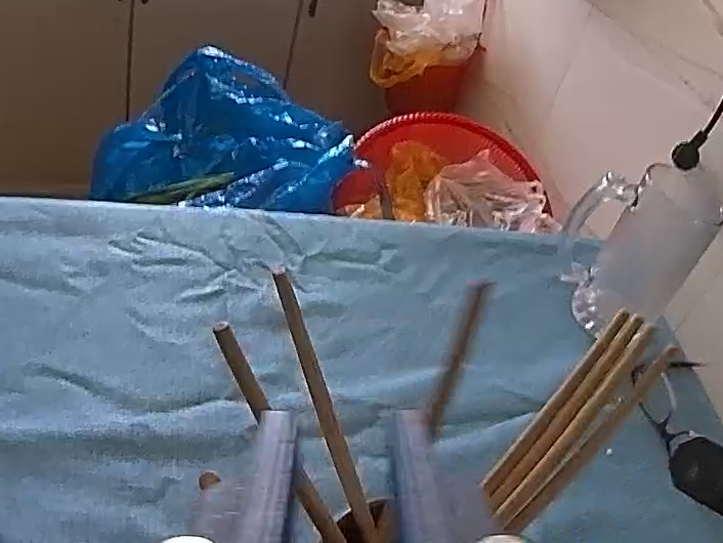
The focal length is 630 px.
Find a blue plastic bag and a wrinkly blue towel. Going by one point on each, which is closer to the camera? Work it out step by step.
Blue plastic bag: at (222, 136), depth: about 82.7 cm
Wrinkly blue towel: at (29, 405), depth: about 35.3 cm
Compare the depths: 35.3 < 82.7
Answer: wrinkly blue towel
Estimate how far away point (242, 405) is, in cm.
39.7
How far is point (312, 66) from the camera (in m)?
1.392
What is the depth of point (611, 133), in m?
0.827
